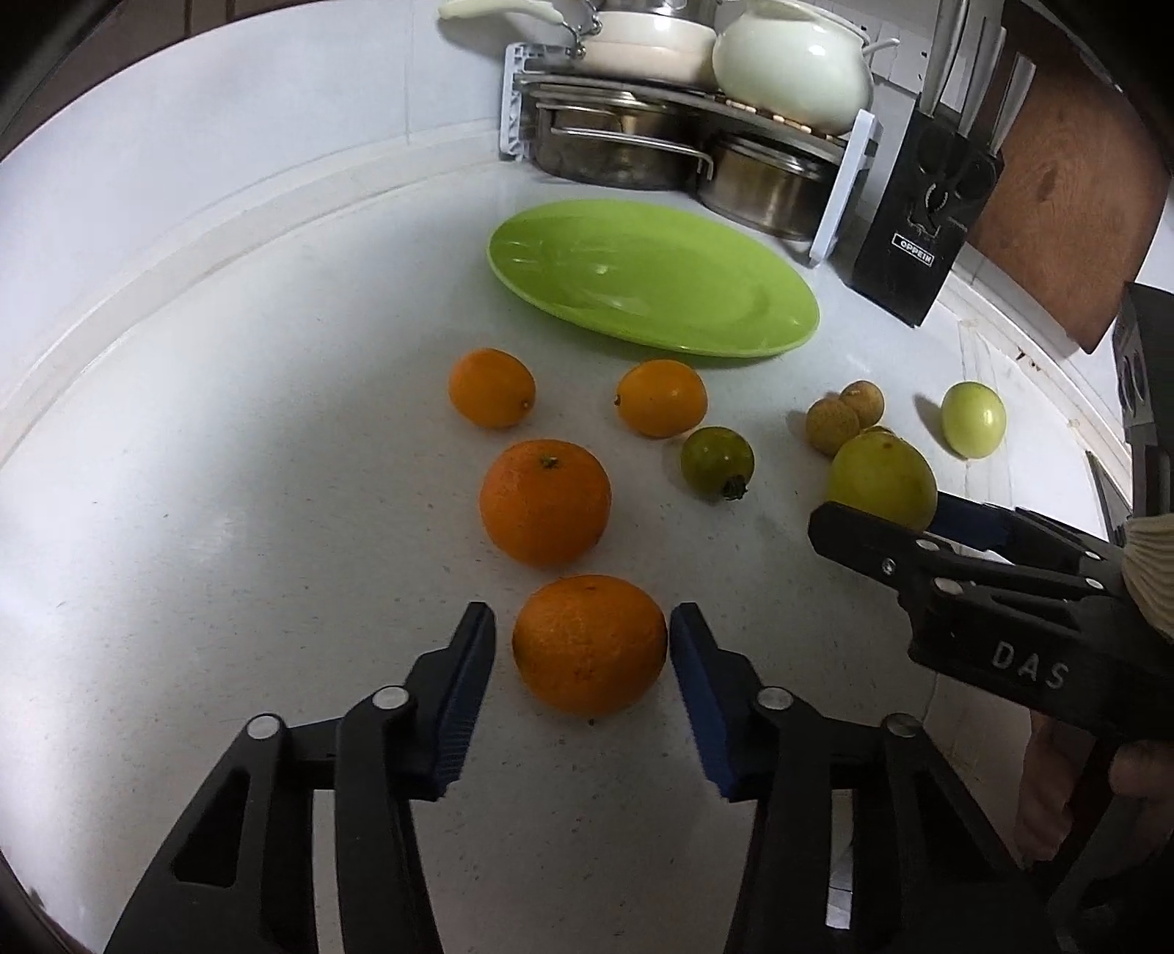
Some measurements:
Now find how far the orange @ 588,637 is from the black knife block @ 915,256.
About 0.423 m.
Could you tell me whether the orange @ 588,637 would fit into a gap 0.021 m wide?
No.
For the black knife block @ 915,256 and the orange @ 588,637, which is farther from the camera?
The black knife block.
